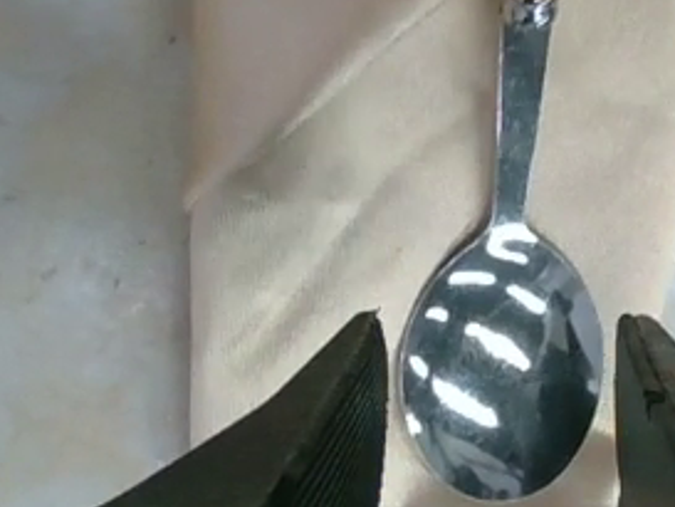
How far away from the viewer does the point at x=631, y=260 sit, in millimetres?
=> 190
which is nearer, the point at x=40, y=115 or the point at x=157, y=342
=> point at x=40, y=115
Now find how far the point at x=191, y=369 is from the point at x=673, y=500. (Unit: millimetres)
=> 109
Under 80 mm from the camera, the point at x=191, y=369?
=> No
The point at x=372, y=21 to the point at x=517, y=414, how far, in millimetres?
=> 74
